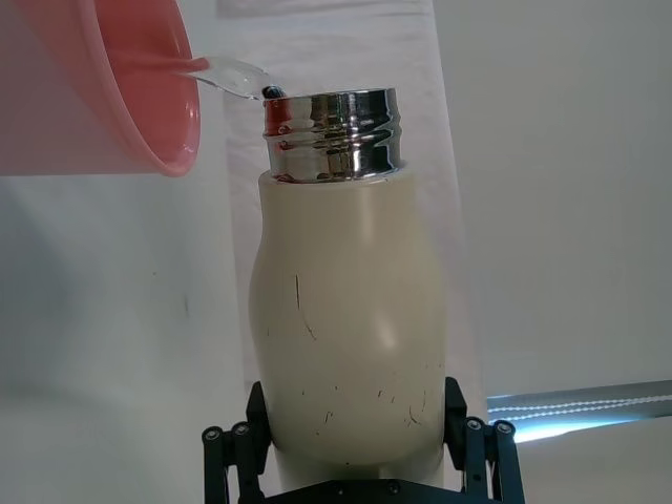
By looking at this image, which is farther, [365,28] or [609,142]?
[609,142]

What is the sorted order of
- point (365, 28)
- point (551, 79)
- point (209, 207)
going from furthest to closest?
point (551, 79)
point (365, 28)
point (209, 207)

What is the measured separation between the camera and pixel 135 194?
268mm

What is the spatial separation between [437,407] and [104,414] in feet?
0.55

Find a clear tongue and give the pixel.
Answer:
(226,77)

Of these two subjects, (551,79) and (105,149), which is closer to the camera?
(105,149)

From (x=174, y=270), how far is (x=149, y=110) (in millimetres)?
197

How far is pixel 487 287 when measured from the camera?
2.560 ft

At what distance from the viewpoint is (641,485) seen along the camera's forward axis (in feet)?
2.53

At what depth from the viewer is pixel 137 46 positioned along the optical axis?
14.0 cm

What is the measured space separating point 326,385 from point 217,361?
30.1cm

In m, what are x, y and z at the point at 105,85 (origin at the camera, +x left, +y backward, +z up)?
(0.051, -0.090, 0.038)

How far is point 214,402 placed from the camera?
14.99 inches

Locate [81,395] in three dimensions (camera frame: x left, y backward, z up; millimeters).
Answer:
(120, -191, -64)

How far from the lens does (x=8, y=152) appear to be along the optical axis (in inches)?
4.23

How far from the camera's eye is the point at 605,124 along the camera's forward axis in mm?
742

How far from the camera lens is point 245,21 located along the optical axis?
0.59m

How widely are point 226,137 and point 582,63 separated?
0.64m
